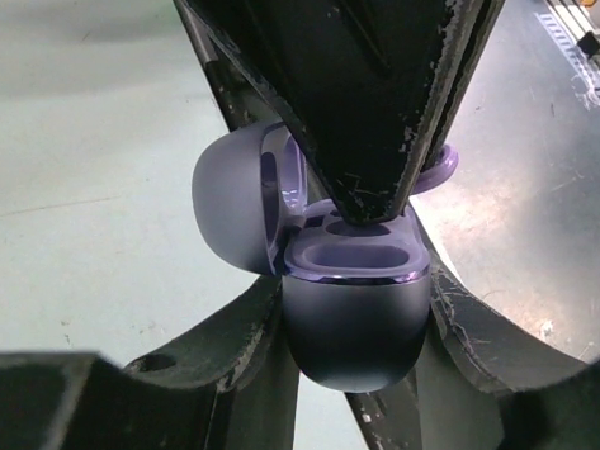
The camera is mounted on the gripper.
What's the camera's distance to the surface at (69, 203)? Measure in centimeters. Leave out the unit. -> 37.7
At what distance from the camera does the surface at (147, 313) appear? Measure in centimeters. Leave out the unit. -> 36.0
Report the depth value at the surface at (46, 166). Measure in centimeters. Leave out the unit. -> 38.5
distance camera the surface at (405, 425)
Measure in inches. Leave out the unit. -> 14.6
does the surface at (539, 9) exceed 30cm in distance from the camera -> yes
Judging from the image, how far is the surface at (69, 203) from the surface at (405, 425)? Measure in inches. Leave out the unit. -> 10.5
